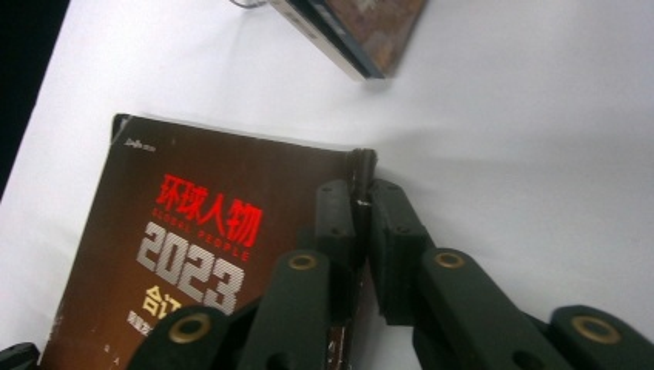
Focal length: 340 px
- the spot at <569, 37> distance from lens: 9.9 cm
- distance from camera to the spot at <28, 150>: 32.0 cm
- measured depth of the spot at <381, 125>: 12.5 cm
- distance camera to the spot at <472, 67>: 11.2 cm
- camera range to the spot at <202, 90>: 19.3 cm
- the spot at <19, 207> distance from lens: 29.7 cm
- the spot at <634, 161> depth: 8.4 cm
- d(the spot at <202, 90>, the spot at <634, 161>): 19.1 cm
